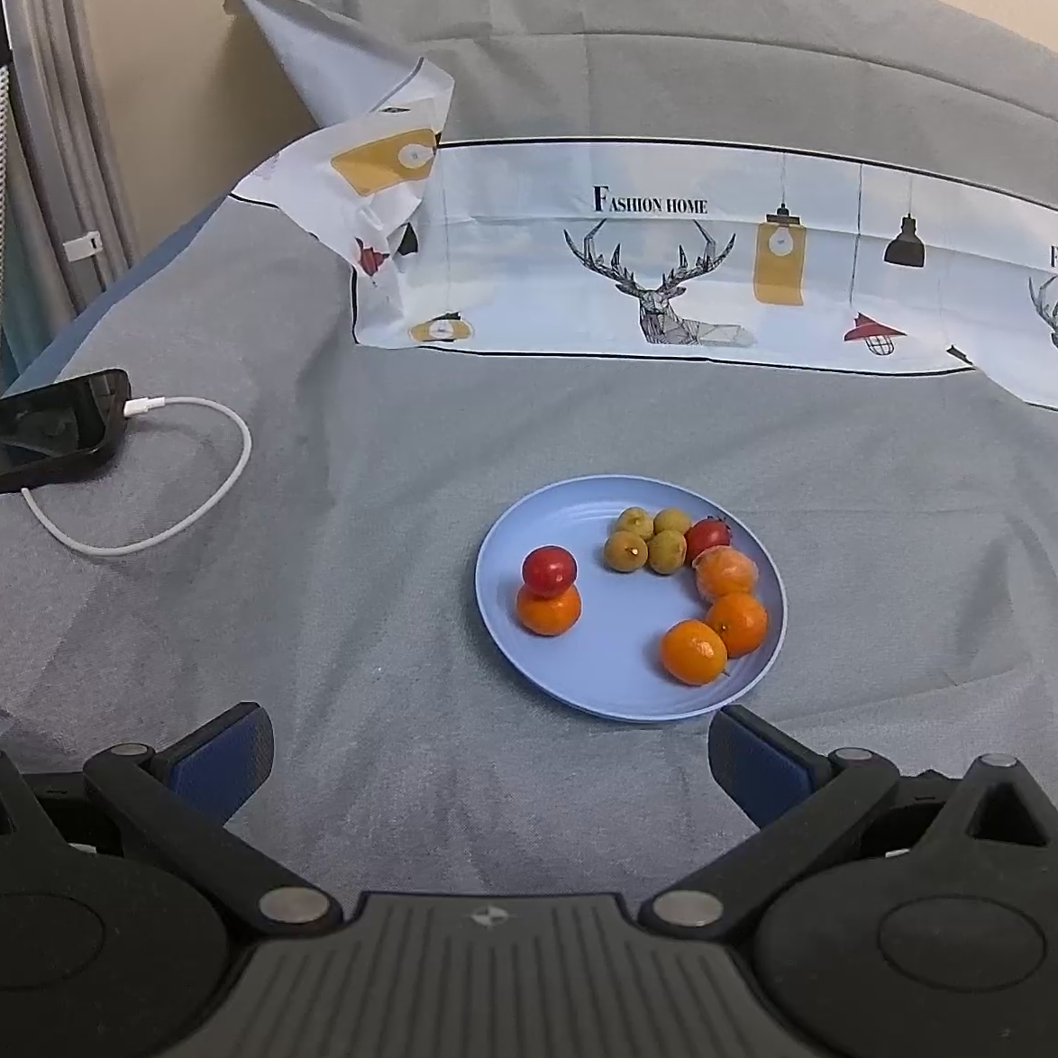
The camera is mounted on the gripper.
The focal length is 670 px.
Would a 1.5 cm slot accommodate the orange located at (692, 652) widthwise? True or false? false
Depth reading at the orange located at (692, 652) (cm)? about 36.4 cm
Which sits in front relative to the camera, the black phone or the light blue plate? the black phone
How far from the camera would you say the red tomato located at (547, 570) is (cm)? about 36.9 cm
